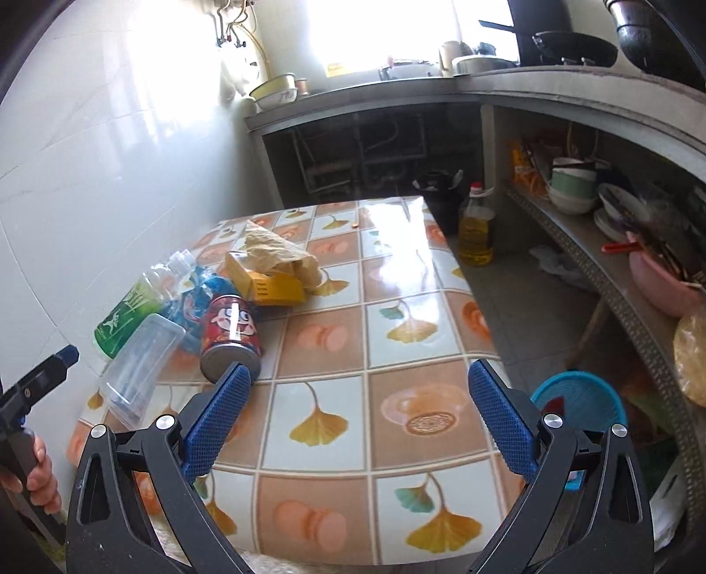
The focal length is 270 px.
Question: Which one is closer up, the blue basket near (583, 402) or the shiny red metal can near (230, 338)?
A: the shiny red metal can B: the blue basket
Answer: A: the shiny red metal can

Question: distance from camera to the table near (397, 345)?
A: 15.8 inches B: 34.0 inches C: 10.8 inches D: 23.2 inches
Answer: C: 10.8 inches

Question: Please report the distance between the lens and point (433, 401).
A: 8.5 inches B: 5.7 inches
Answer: A: 8.5 inches

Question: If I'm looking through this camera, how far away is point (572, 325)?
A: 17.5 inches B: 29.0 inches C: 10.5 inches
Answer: B: 29.0 inches

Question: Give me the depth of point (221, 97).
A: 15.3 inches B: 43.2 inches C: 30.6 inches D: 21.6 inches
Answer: C: 30.6 inches

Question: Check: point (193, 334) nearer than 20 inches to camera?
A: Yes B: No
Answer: A: Yes

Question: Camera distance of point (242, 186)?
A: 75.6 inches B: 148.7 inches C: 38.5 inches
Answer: C: 38.5 inches

